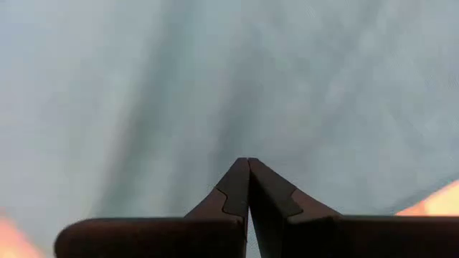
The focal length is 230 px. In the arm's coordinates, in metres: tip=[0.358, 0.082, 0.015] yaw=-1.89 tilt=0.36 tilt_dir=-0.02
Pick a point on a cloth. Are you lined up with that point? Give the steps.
Cloth: pixel (249, 146)
Spot straight below the gripper: (252, 162)
Offset right in the image ≈ -0.002 m
Offset up in the image ≈ 0.009 m
Image right, in the arm's axes = (cos(yaw), sin(yaw)) = (cos(-1.89), sin(-1.89)) = (-0.314, -0.949)
Image up, in the arm's axes = (-sin(yaw), cos(yaw)) = (0.949, -0.314)
Move = offset right * image right + offset up * image up = -0.002 * (-0.314, -0.949) + 0.009 * (0.949, -0.314) = (0.009, -0.001) m
Target = tip + move = (0.358, 0.082) + (0.009, -0.001) = (0.367, 0.081) m
Length of the move = sqrt(0.009^2 + (-0.001)^2) = 0.009 m
Lined up (within 0.02 m)? 0.009 < 0.02, so yes
